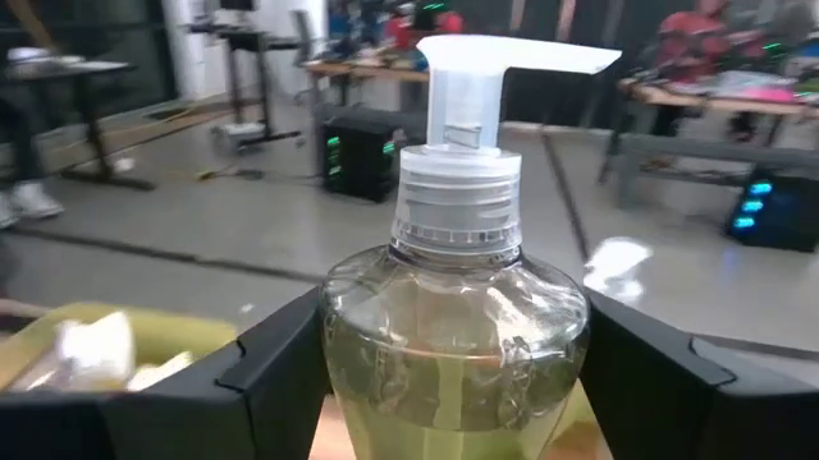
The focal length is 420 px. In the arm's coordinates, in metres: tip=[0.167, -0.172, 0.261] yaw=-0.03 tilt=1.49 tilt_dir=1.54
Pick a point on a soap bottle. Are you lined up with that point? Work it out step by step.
Soap bottle: pixel (451, 335)
Going straight down, the gripper lands at: (457, 299)
Offset right in the image ≈ -0.004 m
Offset up in the image ≈ -0.028 m
Image right, in the arm's axes = (cos(yaw), sin(yaw)) = (cos(-0.03), sin(-0.03)) = (1.000, -0.030)
Image up, in the arm's axes = (-sin(yaw), cos(yaw)) = (0.030, 1.000)
Move = offset right × image right + offset up × image up = -0.004 × (1.000, -0.030) + (-0.028) × (0.030, 1.000) = (-0.005, -0.028) m
Goal = tip + move = (0.167, -0.172) + (-0.005, -0.028) = (0.162, -0.200) m
Length of the move = √((-0.005)² + (-0.028)²) = 0.028 m
Lined up (within 0.02 m)? 0.028 ≥ 0.02, so no
